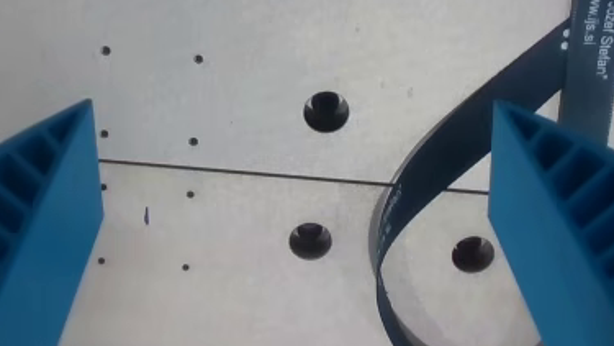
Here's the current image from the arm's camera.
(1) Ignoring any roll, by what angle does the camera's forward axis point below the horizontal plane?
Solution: About 62°
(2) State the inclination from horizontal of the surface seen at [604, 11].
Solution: About 7°
